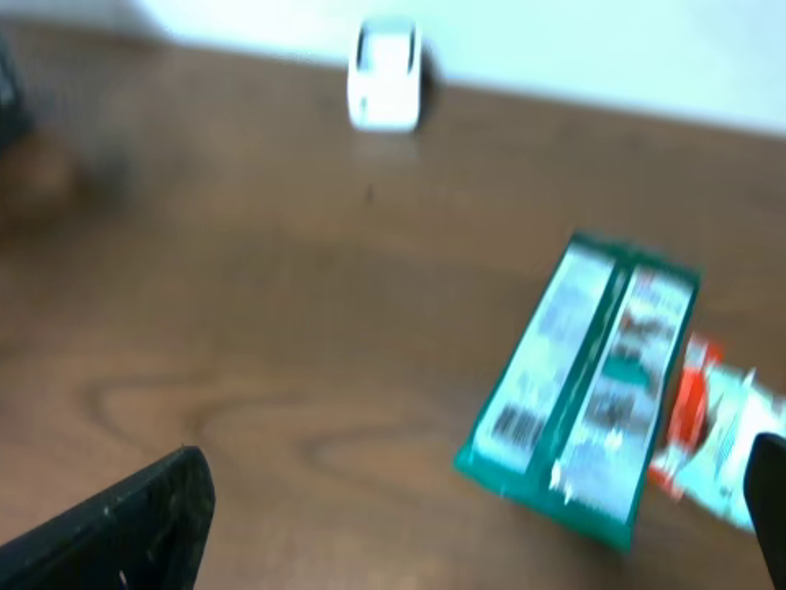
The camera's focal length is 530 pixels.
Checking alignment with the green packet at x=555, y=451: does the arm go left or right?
Right.
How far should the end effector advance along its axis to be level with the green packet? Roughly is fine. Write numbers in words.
Twenty-six centimetres.
